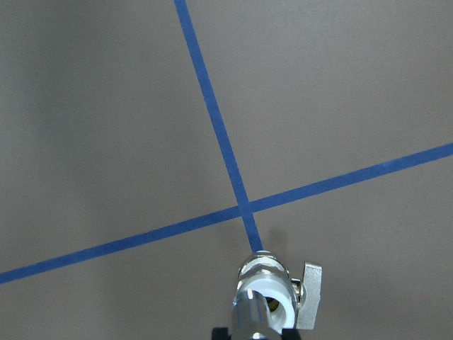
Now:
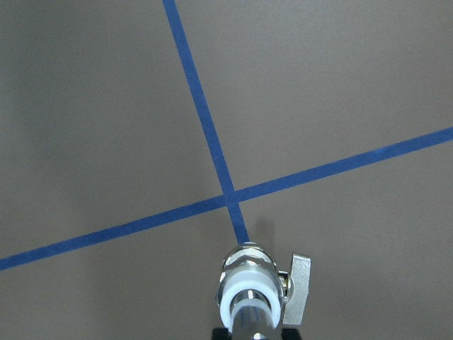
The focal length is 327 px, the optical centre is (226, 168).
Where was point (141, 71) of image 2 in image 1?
[160, 89]
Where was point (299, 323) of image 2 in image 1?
[311, 328]
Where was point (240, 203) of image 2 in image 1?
[254, 214]
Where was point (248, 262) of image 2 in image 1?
[263, 271]
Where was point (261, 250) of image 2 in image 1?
[274, 258]
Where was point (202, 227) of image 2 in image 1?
[217, 237]
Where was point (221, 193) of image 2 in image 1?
[236, 203]
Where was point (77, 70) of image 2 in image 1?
[99, 87]
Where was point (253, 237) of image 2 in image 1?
[266, 246]
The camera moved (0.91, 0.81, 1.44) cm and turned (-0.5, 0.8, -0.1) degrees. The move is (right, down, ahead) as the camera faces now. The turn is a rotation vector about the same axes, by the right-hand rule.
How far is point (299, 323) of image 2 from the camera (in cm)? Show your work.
Same point in image 1: (311, 328)
Lens distortion: small
Corrected for the turn = (311, 328) rotated by (0.5, -0.8, 0.1) degrees = (306, 324)
Shift in x = 306 - 299 = 7 px, too small to triangulate
Estimated depth ≈ 21.9 cm
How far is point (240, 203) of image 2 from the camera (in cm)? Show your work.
Same point in image 1: (254, 214)
Lens distortion: small
Corrected for the turn = (254, 214) rotated by (0.5, -0.8, 0.1) degrees = (249, 211)
Shift in x = 249 - 240 = 9 px, too small to triangulate
Estimated depth ≈ 27.4 cm
